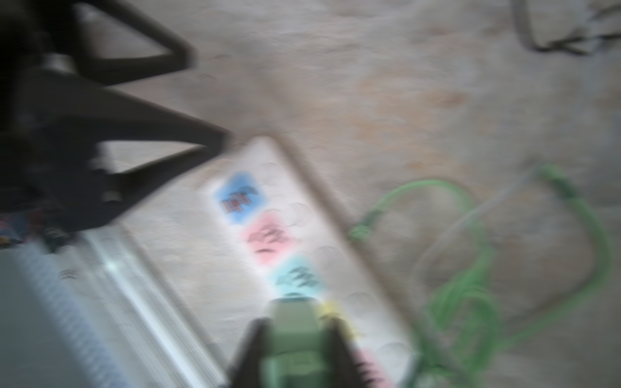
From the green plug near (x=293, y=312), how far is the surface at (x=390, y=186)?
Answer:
About 14.3cm.
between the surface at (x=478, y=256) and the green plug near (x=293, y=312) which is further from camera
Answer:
The surface at (x=478, y=256).
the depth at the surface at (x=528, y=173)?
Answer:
About 17.6cm.
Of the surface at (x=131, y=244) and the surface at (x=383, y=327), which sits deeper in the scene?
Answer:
The surface at (x=131, y=244).
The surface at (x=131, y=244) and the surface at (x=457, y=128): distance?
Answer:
About 35.6cm.
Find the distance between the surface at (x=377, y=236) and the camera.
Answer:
About 19.8cm.
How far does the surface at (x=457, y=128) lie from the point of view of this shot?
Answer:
About 18.7cm.
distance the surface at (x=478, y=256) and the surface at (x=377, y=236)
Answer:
About 8.2cm.
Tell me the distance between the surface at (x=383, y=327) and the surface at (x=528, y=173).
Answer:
About 16.4cm.
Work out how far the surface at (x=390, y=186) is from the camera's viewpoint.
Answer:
About 19.7cm.
